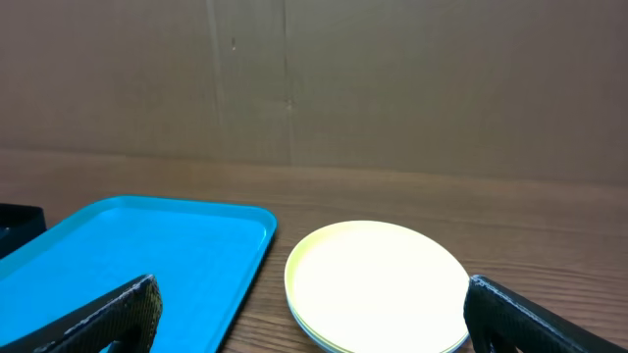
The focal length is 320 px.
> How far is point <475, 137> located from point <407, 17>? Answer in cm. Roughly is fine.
24
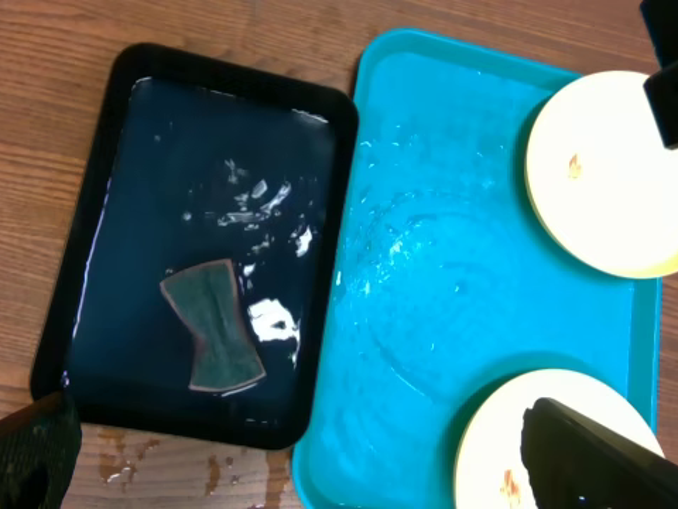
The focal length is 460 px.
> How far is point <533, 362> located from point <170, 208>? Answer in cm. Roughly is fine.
33
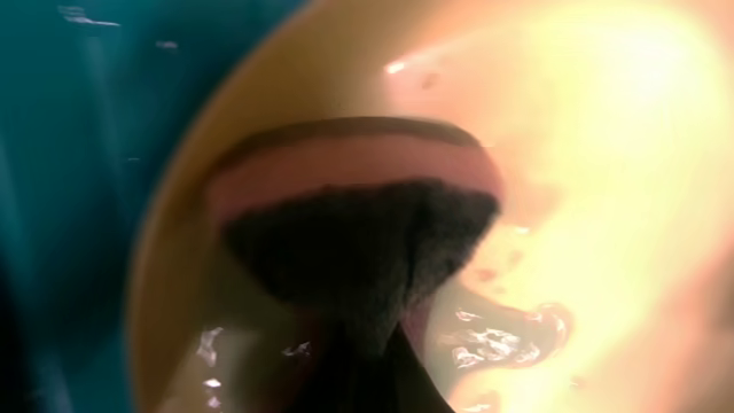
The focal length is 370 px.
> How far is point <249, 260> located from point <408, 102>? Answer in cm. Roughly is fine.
6
